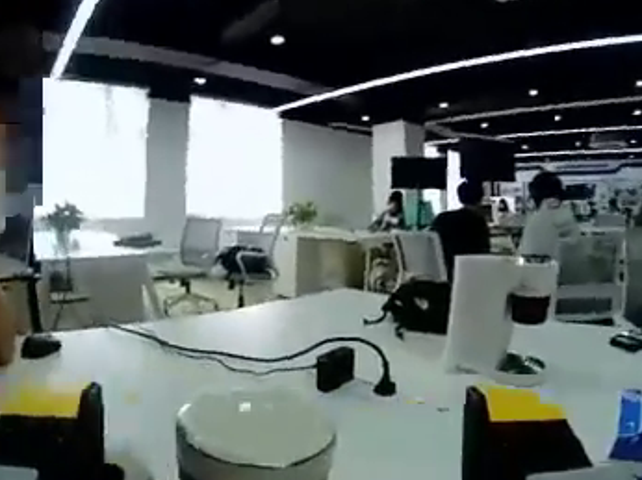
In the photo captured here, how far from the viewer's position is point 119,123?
4.338m

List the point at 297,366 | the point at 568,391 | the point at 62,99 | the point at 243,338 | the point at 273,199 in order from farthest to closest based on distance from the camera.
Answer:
1. the point at 273,199
2. the point at 62,99
3. the point at 243,338
4. the point at 297,366
5. the point at 568,391

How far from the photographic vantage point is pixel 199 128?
5.190 m

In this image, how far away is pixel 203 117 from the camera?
17.136 ft

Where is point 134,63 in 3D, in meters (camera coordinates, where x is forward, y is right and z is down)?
(4.276, -2.380, -2.283)

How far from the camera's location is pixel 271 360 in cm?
73.2

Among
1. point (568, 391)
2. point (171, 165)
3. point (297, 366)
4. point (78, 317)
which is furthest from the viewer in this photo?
point (171, 165)

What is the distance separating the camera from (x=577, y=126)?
5.189m

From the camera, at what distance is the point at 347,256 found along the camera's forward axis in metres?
4.154

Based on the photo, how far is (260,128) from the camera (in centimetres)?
592.2

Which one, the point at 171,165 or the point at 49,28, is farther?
the point at 171,165

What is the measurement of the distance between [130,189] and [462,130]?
16.584 ft

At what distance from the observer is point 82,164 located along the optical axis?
3991 millimetres

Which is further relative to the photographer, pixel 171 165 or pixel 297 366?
pixel 171 165

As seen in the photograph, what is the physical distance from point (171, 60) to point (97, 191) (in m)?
1.855

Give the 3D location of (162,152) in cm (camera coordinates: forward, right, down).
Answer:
(480.3, -209.5, -115.4)

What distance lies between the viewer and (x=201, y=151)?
520.9 centimetres

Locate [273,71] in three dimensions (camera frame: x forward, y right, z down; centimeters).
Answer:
(489.1, -60.3, -227.0)

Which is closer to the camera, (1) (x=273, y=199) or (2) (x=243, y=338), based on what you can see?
(2) (x=243, y=338)

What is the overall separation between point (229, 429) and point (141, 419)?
43.7 centimetres

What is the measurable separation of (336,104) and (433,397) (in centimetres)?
572.3

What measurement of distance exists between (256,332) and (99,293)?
2297mm

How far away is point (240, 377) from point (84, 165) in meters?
4.435
